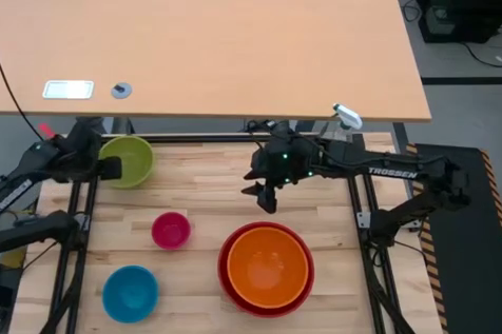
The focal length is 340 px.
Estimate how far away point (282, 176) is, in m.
0.767
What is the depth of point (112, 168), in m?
0.882
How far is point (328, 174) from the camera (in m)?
0.685
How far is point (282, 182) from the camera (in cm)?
78.1
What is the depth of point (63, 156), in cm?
73.8
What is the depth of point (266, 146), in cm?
83.6
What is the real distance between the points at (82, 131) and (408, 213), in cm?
79.5
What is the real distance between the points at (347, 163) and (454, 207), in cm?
24.0
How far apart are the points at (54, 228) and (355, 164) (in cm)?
75.0
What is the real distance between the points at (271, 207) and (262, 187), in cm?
5.9
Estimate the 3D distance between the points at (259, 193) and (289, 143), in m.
0.142
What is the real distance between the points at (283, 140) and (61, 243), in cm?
67.5
